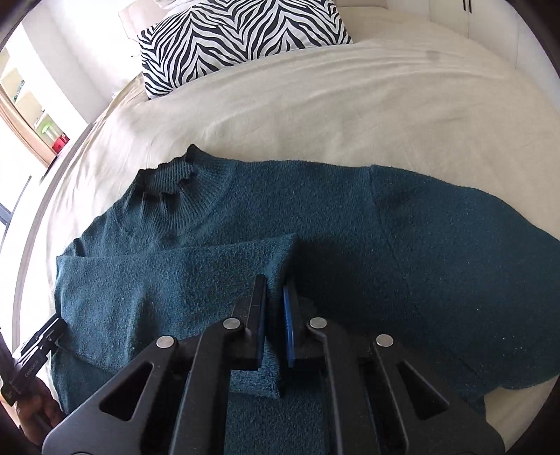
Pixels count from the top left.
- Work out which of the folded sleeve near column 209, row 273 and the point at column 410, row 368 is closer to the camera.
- The point at column 410, row 368 sits closer.
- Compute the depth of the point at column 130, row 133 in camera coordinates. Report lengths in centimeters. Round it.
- Maybe 36 cm.
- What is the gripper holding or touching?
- the folded sleeve of a dark top
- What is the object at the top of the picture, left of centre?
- It is a pillow with a black and white zebra-stripe pattern.
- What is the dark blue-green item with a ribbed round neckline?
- a long-sleeved top
